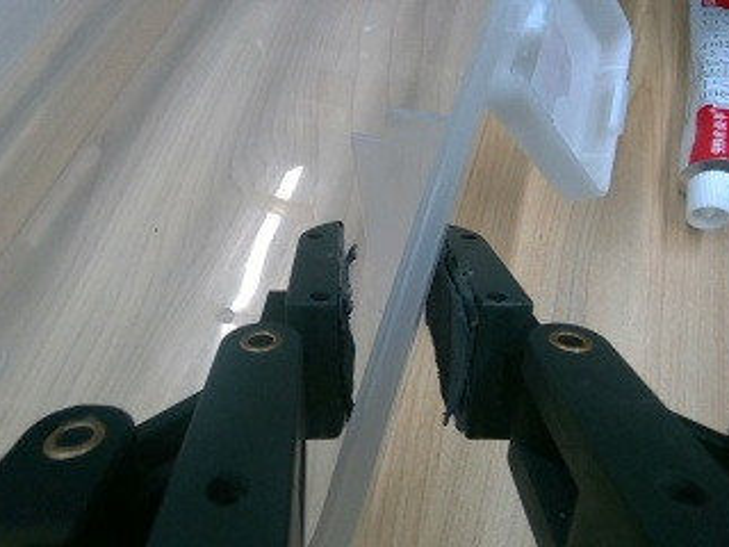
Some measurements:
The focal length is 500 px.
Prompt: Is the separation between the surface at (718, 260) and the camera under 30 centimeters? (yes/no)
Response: Yes.

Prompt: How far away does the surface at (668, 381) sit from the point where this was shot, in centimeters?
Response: Around 16.1 centimeters.

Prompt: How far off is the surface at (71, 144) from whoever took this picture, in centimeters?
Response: Around 22.8 centimeters.

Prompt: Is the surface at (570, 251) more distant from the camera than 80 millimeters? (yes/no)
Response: Yes.

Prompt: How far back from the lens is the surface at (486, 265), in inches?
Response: Around 3.6 inches.

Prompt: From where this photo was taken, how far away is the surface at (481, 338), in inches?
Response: Around 3.2 inches.

